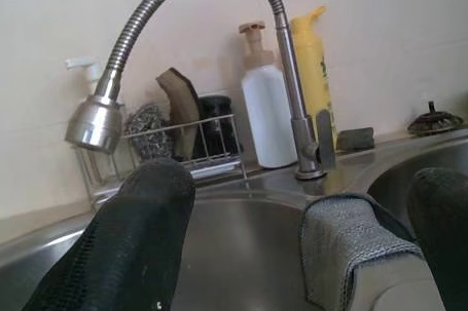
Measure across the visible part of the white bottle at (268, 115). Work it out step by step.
Physical span ≈ 18.8 cm
Opposite edges: (250, 22), (279, 166)
Span in the image = √((279 − 250)² + (166 − 22)²) = 147 px
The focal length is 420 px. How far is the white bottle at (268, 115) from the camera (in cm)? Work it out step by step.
Depth = focal length × physical span / span in the image = 420 × 18.8 / 147 = 53.7 cm
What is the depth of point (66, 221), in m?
0.505
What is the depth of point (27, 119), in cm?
55.5
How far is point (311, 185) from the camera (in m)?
0.479
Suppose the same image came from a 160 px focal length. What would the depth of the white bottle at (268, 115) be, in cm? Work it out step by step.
Depth = focal length × physical span / span in the image = 160 × 18.8 / 147 = 20.5 cm
